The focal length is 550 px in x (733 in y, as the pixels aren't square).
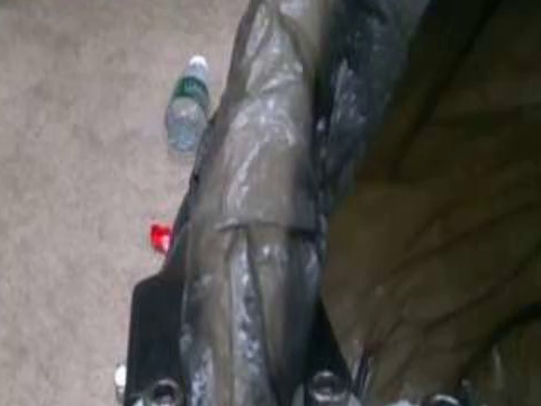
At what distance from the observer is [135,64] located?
993mm

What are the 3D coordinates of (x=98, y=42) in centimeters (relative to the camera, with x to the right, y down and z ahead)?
(-32.3, -23.0, 102.3)

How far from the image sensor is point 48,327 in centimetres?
60.9

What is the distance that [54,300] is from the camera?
25.10 inches

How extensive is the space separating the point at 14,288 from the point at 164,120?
1.153 feet

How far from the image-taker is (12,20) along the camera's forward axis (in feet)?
3.363

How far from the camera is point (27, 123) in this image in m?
0.837

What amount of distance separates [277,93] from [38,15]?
1060 millimetres

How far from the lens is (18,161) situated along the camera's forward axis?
779mm

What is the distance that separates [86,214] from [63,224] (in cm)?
3.4

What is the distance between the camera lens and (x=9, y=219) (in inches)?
27.62

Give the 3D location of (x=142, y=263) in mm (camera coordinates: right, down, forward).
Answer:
(-164, 59, 698)

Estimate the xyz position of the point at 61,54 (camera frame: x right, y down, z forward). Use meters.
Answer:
(-0.379, -0.205, 0.975)

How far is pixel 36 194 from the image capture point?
29.26 inches

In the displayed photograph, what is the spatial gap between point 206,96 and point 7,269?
367 mm

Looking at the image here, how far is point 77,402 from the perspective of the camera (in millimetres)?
556
